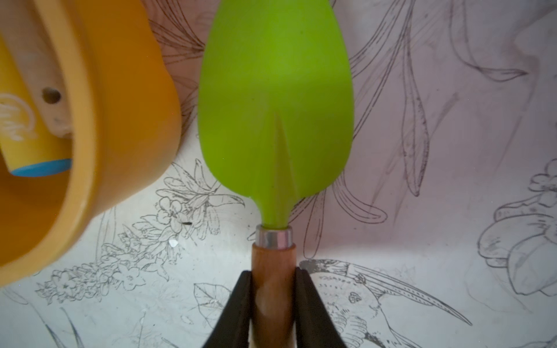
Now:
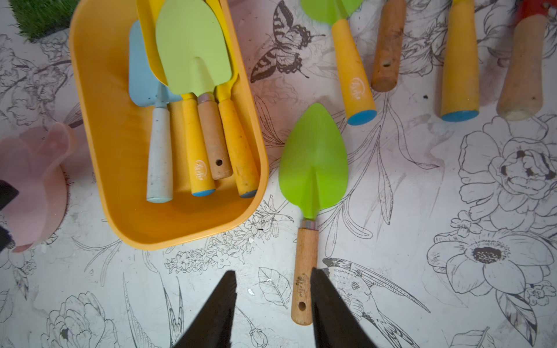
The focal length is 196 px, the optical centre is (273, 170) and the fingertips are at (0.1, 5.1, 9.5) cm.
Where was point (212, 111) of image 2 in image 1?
out of view
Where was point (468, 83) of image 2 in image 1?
out of view
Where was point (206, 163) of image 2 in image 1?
[26, 100]
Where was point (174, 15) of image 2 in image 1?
out of view
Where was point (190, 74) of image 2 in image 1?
out of view
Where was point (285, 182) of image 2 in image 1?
[215, 145]
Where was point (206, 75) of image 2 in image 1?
out of view
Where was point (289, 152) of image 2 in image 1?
[213, 70]
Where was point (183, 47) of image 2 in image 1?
out of view
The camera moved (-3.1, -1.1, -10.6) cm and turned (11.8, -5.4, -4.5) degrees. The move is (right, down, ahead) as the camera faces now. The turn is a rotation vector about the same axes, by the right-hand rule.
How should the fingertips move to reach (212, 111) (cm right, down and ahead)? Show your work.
In image 1: out of view, so can't triangulate
Depth ≈ 21.1 cm
Right of the camera ≈ -6.6 cm
Down from the camera ≈ -5.9 cm
From the fingertips = (right, down, depth) - fingertips = (-6.6, -5.9, 21.1) - (0.1, 5.1, 9.5) = (-6.7, -11.0, 11.6) cm
Would closing now pinch that exact spot? no
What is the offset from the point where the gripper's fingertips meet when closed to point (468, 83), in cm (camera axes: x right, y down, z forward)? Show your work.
In image 1: out of view, so can't triangulate
Depth ≈ 16.8 cm
Right of the camera ≈ 16.8 cm
Down from the camera ≈ -7.0 cm
From the fingertips = (right, down, depth) - fingertips = (16.8, -7.0, 16.8) - (0.1, 5.1, 9.5) = (16.7, -12.1, 7.3) cm
Would closing now pinch that exact spot? no
